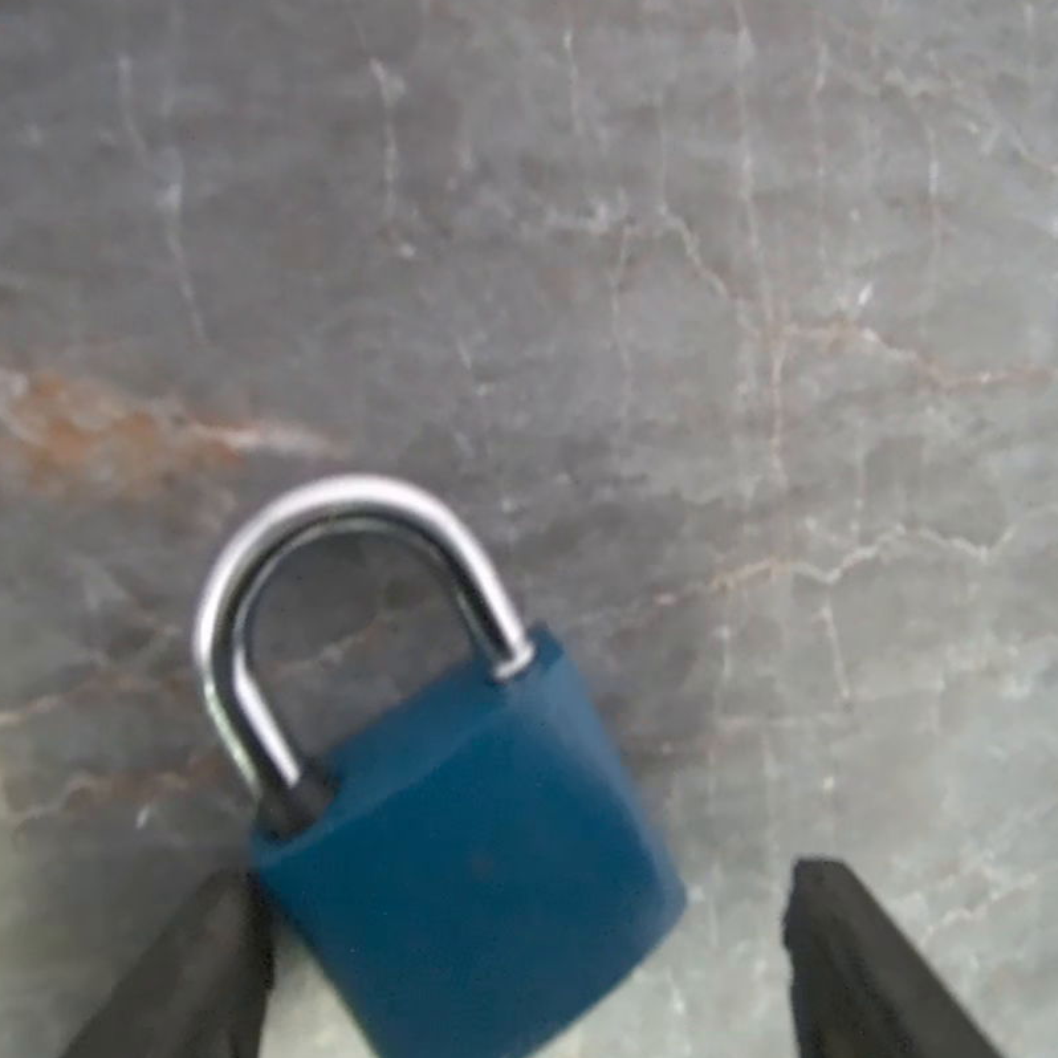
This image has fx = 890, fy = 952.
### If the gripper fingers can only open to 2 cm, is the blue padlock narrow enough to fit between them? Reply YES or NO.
NO

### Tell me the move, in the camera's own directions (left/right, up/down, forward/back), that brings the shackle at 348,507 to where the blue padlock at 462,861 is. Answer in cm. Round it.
right by 1 / down by 3 / back by 1

